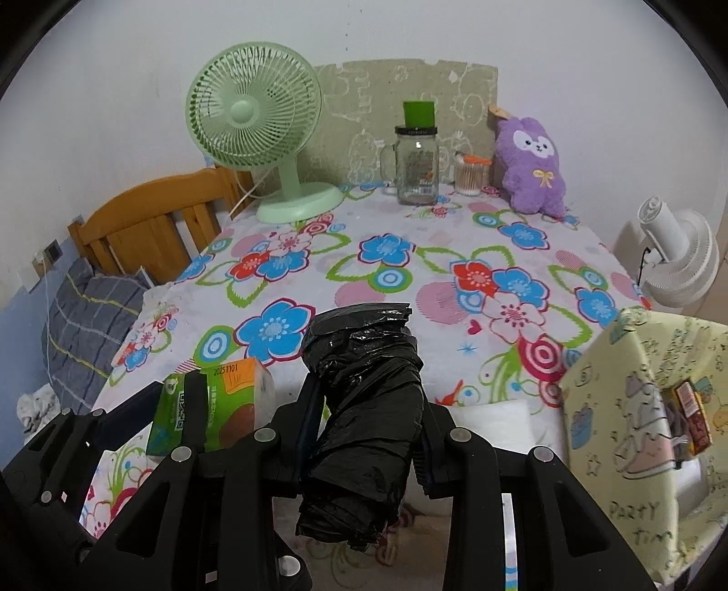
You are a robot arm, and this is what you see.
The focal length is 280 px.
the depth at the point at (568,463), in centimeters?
14.0

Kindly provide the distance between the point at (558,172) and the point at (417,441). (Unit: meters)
0.561

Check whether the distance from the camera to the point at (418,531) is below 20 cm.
Yes.

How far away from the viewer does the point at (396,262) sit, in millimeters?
338

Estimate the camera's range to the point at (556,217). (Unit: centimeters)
41.4

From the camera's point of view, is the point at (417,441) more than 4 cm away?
Yes.

